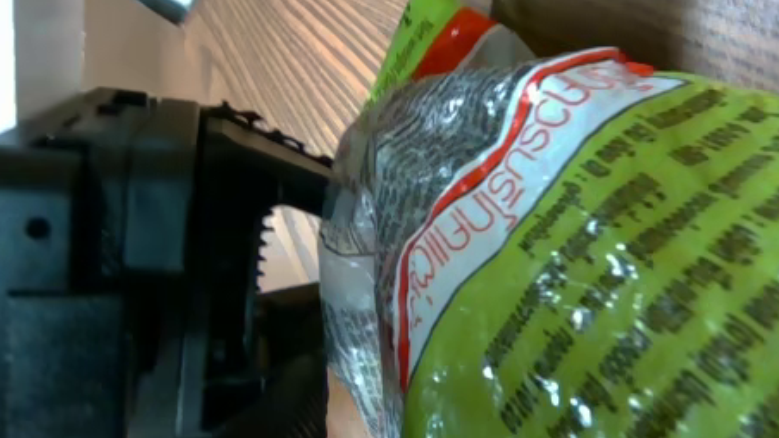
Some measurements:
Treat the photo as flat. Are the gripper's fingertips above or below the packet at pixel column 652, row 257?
Below
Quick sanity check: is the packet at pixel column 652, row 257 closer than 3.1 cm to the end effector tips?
No
